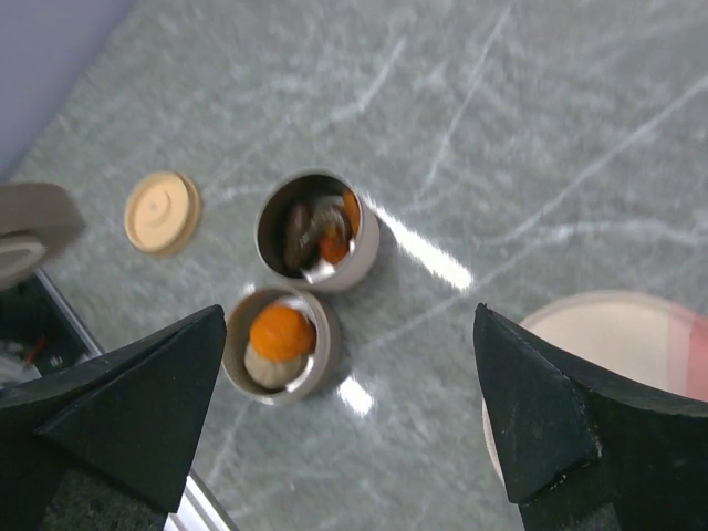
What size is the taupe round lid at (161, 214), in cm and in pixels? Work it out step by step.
True size ~ 10.7 cm
Edge pixels: (149, 252), (175, 173)
Apparent size = sqrt((175 - 149)**2 + (252 - 173)**2) = 83 px
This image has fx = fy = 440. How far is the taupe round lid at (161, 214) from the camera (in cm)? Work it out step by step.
Distance = focal length * true size / apparent size = 440 * 10.7 / 83 = 56.7 cm
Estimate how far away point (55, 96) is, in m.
0.71
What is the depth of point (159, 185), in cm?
57.2
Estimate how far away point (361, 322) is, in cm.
44.9
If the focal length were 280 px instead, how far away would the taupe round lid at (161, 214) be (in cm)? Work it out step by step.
Distance = focal length * true size / apparent size = 280 * 10.7 / 83 = 36.1 cm
